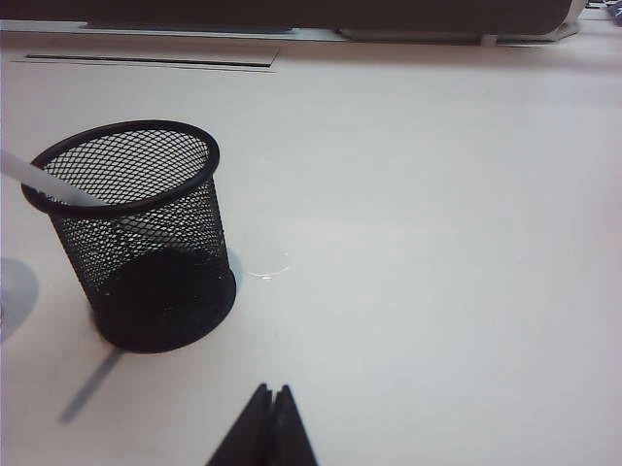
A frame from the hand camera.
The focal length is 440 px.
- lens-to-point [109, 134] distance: 24.5 cm
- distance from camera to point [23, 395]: 22.6 cm
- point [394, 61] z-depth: 64.2 cm
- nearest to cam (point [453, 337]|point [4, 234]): point [453, 337]
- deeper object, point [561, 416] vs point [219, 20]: point [219, 20]
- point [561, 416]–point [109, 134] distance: 27.6 cm
